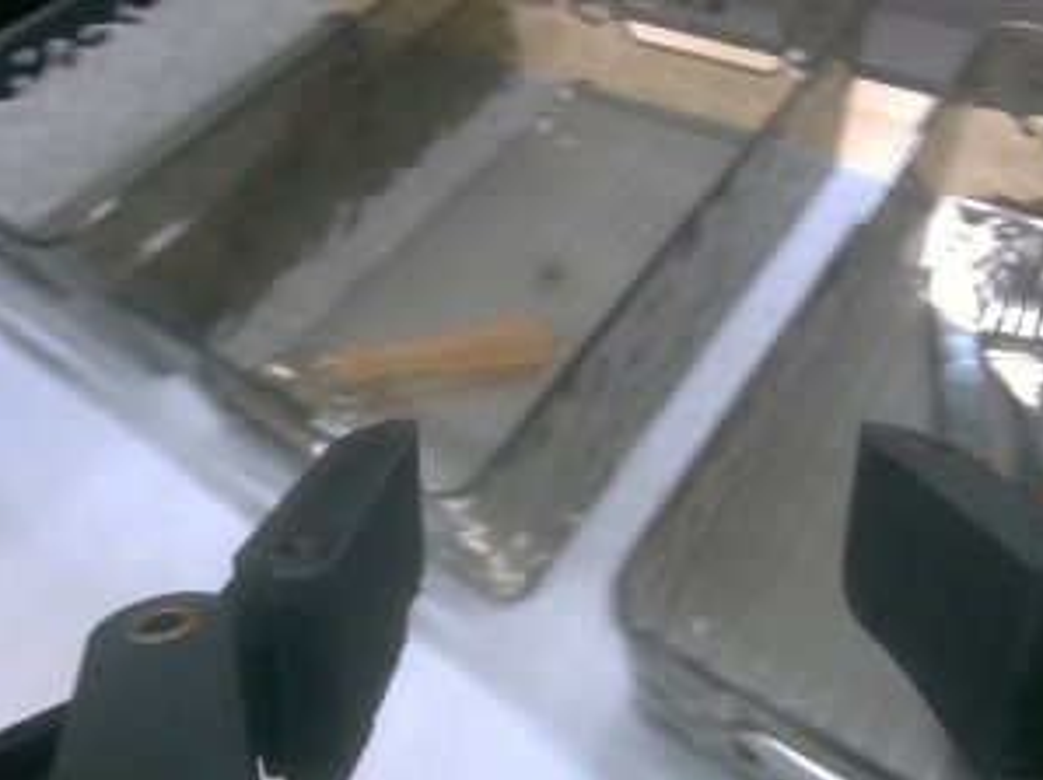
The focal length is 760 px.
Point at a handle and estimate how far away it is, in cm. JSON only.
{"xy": [502, 344], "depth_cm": 28.5}
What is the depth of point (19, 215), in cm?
36.6
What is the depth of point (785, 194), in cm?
29.8
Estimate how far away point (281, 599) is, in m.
0.065
